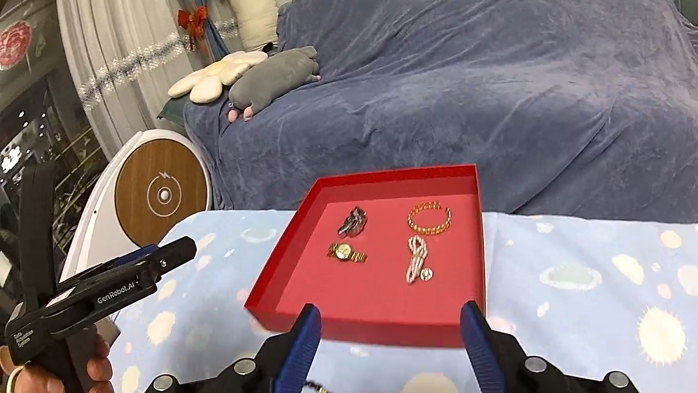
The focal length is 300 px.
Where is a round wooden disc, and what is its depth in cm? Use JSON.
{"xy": [160, 184], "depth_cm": 89.4}
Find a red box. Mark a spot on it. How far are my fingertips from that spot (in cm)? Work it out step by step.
Where the fingertips would meet: pixel (391, 310), depth ≈ 12.9 cm
Red box: pixel (365, 302), depth ≈ 31.7 cm
Forward = object depth - fingertip depth = 31.7 - 12.9 = 18.8 cm
Right of the fingertips ≈ -2.7 cm
Down from the fingertips ≈ 4.4 cm
Total distance = √(forward² + right² + down²) = √(18.8² + (-2.7)² + 4.4²) = 19.5 cm
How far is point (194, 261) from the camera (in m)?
0.439
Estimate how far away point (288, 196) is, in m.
1.060
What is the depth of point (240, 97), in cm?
100.6
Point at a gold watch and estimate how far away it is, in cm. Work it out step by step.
Position in the image: (338, 249)
Opposite edges: (329, 247), (366, 258)
Apparent span = √((366 - 329)² + (258 - 247)²) = 39 px
Physical span ≈ 4.9 cm
Distance from the camera = focal length · physical span / apparent span = 300 · 4.9 / 39 = 37.7 cm
